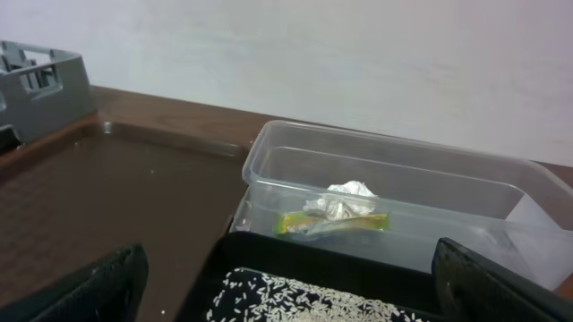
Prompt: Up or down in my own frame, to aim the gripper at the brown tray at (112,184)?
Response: down

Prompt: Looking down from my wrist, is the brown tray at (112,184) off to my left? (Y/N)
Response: Y

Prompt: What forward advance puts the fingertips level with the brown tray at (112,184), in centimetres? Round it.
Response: 25 centimetres

